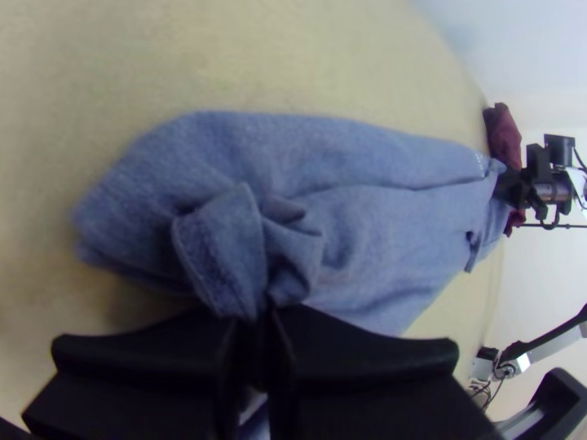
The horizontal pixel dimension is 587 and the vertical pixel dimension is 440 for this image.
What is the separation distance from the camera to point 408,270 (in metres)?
0.192

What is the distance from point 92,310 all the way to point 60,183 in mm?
45

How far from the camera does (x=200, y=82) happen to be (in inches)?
3.93

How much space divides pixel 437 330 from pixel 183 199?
1.018 ft

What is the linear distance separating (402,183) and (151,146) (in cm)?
15.9

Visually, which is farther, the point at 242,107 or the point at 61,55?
the point at 242,107

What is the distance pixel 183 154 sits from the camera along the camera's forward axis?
0.303ft

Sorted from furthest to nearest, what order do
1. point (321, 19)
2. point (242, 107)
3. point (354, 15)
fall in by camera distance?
point (354, 15)
point (321, 19)
point (242, 107)

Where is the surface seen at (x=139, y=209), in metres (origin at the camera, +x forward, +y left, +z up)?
(0.082, 0.050, 0.004)

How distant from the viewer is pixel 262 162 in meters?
0.113

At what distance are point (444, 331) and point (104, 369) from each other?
14.46 inches

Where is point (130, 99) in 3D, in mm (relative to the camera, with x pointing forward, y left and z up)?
(82, 57, 44)

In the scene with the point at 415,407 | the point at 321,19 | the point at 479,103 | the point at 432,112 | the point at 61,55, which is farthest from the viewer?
the point at 479,103

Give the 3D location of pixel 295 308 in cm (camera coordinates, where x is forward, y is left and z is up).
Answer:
(8.5, -0.1, -2.8)

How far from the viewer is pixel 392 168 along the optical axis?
0.175 m

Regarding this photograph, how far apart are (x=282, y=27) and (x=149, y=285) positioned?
0.470 feet

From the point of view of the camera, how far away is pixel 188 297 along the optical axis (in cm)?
9.5

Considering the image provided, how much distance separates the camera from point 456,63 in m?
0.391

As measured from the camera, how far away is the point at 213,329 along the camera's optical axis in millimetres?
63

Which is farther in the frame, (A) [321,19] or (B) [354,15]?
(B) [354,15]

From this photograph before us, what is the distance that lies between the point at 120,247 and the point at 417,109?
0.257m

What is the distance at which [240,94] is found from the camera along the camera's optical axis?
0.112 meters

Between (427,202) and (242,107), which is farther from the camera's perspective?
(427,202)
